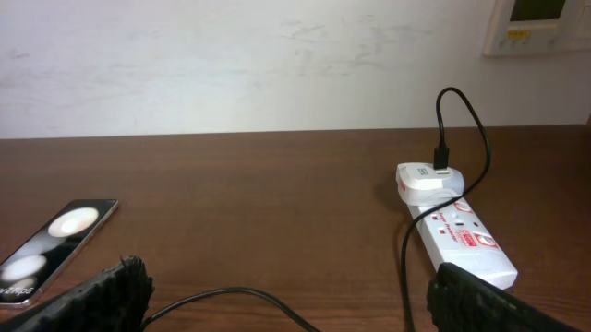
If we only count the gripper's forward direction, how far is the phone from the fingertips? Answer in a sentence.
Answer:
I'd say 0.172m.
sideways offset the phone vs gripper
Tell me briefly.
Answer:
For the phone: 0.282m left.
